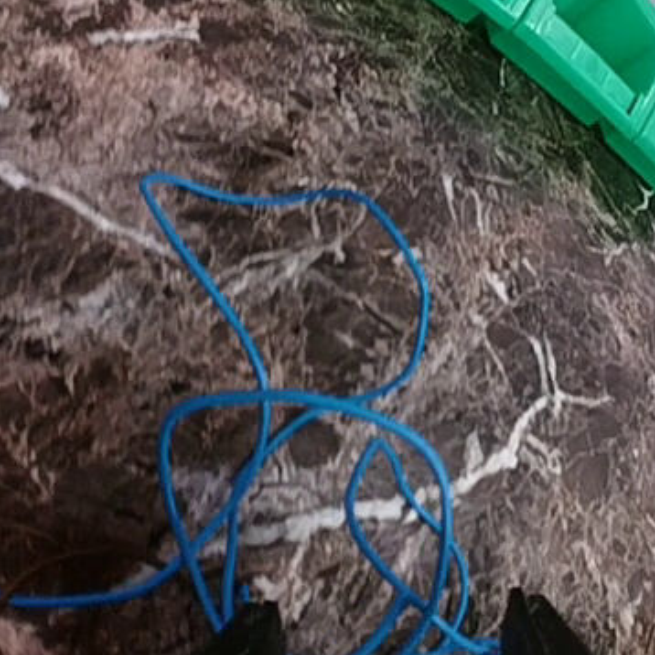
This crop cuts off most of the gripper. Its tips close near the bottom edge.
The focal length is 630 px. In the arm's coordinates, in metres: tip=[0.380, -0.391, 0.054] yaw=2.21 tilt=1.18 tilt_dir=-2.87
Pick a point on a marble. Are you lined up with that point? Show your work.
Marble: at (48, 28)
Where the gripper would land, going straight down: (266, 639)
Offset right in the picture ≈ -0.093 m
Offset up in the picture ≈ 0.140 m
Picture right, in the arm's axes = (cos(yaw), sin(yaw)) = (cos(2.21), sin(2.21)) = (-0.597, 0.803)
Picture up, in the arm's axes = (-sin(yaw), cos(yaw)) = (-0.803, -0.597)
Move = offset right * picture right + offset up * picture up = -0.093 * (-0.597, 0.803) + 0.140 * (-0.803, -0.597) = (-0.057, -0.158) m
Goal = tip + move = (0.380, -0.391) + (-0.057, -0.158) = (0.323, -0.549) m
Distance to move = sqrt((-0.057)^2 + (-0.158)^2) = 0.168 m
Lined up (within 0.02 m)? 0.168 >= 0.02, so no
